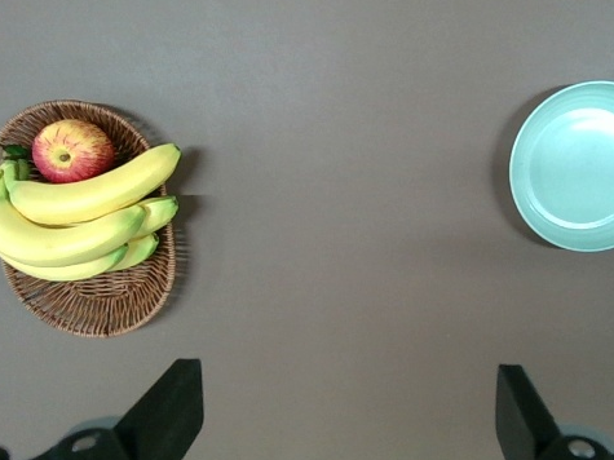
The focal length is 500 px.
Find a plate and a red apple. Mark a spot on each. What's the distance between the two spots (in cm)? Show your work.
Plate: at (593, 162), depth ≈ 59.6 cm
Red apple: at (71, 149), depth ≈ 51.9 cm
Offset across the image ≈ 57.7 cm
Depth offset = 59.6 - 51.9 = 7.7 cm
Distance = √(offset across the image² + depth offset²) = √(57.7² + 7.7²) = 58.2 cm
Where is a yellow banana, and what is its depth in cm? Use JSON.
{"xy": [83, 200], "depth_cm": 50.9}
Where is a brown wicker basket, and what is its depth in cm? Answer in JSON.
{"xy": [109, 304], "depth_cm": 60.9}
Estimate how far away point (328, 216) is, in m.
0.607
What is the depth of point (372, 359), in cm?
64.2
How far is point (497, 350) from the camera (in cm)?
64.2
